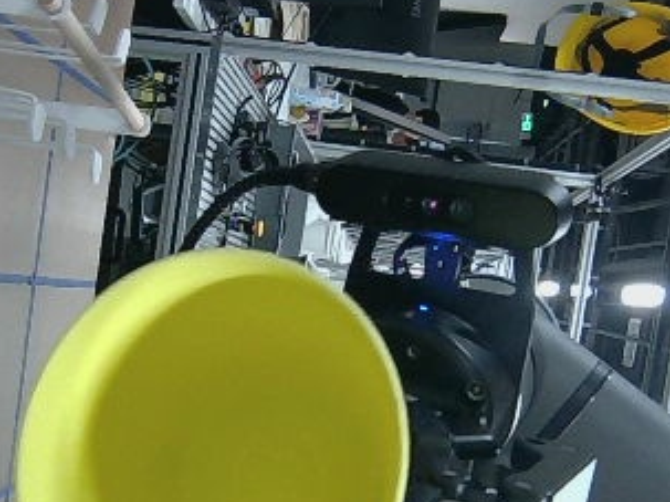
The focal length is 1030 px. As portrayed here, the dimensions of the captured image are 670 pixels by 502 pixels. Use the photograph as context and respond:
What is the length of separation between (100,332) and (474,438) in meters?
0.185

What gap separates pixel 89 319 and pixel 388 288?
0.693ft

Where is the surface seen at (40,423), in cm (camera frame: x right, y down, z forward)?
(-4.8, 2.8, 16.1)

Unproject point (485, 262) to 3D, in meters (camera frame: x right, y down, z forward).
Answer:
(0.051, 0.004, 0.360)

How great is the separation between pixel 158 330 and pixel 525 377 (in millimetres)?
240

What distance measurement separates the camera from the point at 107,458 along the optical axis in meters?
0.168

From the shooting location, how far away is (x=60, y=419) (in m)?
0.163

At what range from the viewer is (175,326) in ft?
0.541

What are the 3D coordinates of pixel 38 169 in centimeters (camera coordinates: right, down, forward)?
(-32.0, -8.9, 110.1)

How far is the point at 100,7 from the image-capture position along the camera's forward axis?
770 mm

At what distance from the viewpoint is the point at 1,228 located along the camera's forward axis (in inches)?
39.87

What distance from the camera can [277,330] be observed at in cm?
16.9

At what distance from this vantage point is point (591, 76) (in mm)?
2018

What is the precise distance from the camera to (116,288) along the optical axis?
16.0 centimetres

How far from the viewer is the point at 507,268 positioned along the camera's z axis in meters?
0.364
